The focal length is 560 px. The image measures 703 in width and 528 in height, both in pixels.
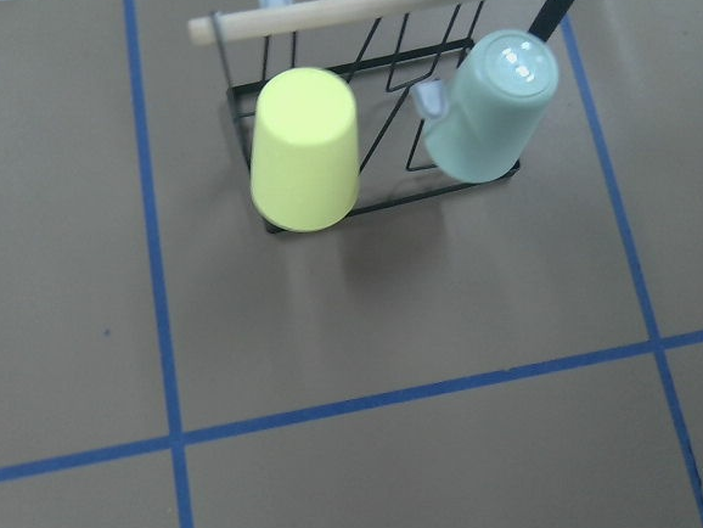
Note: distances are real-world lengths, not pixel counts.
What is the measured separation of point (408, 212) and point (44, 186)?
1.004ft

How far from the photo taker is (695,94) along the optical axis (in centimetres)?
54.3

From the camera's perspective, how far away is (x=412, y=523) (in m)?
0.435

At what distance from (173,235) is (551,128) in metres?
0.350

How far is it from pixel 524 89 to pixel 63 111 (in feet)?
1.244

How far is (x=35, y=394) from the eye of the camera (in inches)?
16.97

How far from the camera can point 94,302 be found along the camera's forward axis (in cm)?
45.1

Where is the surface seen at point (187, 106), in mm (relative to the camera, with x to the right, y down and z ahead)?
(-143, -138, 495)

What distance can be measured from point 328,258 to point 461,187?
132mm

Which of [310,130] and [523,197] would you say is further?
[523,197]

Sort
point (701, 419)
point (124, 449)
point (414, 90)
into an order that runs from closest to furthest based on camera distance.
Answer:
point (414, 90) < point (124, 449) < point (701, 419)

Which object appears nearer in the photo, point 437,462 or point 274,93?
point 274,93

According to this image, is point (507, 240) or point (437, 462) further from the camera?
point (507, 240)

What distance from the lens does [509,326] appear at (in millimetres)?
476

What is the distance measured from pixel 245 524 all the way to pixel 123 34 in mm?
429

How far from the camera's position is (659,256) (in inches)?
19.76

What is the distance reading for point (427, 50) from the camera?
0.519 metres

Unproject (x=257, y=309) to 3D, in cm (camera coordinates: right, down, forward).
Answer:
(-7.7, 3.7, 46.0)

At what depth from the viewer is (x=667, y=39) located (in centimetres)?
55.3

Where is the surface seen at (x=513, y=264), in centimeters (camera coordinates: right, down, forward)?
(14.0, 0.1, 48.8)

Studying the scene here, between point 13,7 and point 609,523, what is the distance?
670mm

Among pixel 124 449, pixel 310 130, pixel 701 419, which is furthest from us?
pixel 701 419

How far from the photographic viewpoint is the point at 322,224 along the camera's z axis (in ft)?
1.253
